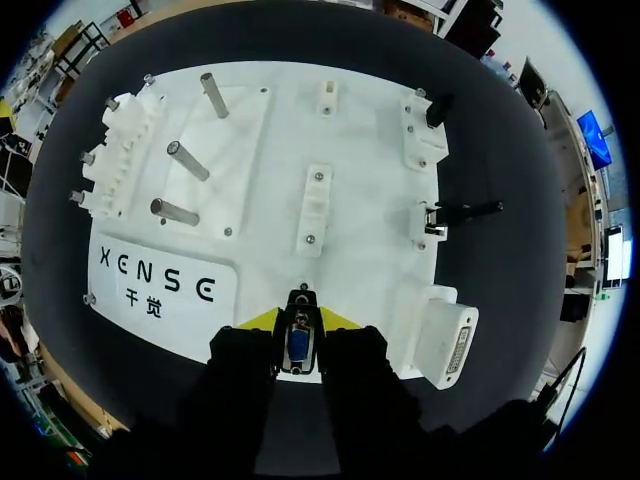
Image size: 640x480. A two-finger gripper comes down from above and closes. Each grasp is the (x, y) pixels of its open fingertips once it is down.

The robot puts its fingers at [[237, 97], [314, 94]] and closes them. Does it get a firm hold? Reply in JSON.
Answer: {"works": false, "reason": "misses"}

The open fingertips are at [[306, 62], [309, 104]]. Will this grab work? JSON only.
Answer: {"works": false, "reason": "misses"}

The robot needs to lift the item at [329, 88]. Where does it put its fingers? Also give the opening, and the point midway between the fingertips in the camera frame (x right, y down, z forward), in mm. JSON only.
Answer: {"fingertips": [[304, 95], [349, 98]], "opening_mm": 35, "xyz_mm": [15, -107, 139]}

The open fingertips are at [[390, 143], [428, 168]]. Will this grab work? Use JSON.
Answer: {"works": false, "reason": "slips"}

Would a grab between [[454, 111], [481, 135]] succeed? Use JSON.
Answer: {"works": false, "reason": "misses"}

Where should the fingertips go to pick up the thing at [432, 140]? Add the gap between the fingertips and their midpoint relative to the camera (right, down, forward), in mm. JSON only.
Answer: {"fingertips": [[399, 113], [453, 123]], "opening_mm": 55, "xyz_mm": [91, -87, 123]}

